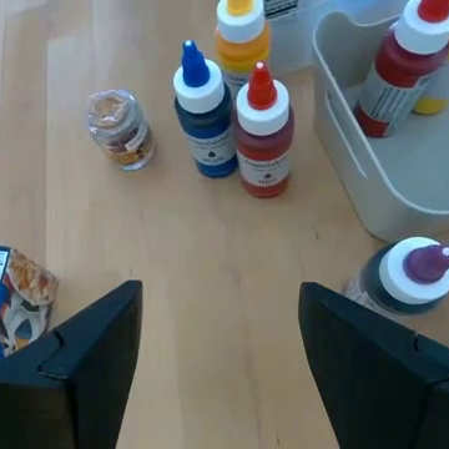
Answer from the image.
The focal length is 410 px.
Which of the small jar at (119, 126) and the blue bottle at (205, 107) is the more distant one from the gripper's fingertips?
[a] the blue bottle [b] the small jar
[b] the small jar
Which object is farther from the gripper's fingertips in 3D space, the red bottle at (415, 45) or the purple cap at (429, 261)?
[a] the purple cap [b] the red bottle
[b] the red bottle
